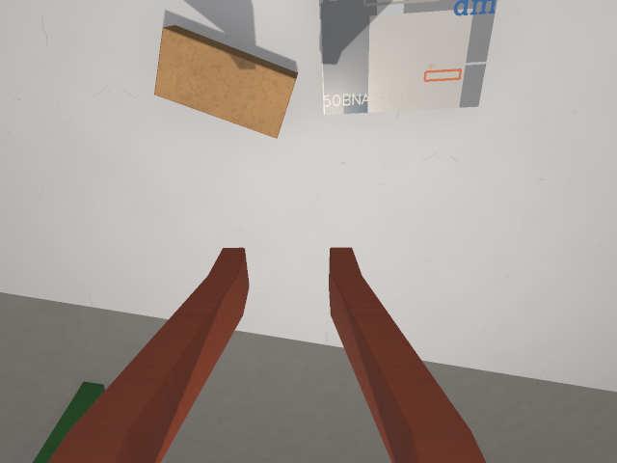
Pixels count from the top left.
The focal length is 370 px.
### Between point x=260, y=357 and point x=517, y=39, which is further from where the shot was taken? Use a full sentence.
Of point x=517, y=39 and point x=260, y=357, the one sitting further away is point x=260, y=357.

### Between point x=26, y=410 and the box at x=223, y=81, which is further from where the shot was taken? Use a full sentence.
Of the box at x=223, y=81 and point x=26, y=410, the one sitting further away is point x=26, y=410.

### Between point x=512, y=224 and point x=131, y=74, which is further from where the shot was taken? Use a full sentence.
Of point x=131, y=74 and point x=512, y=224, the one sitting further away is point x=512, y=224.

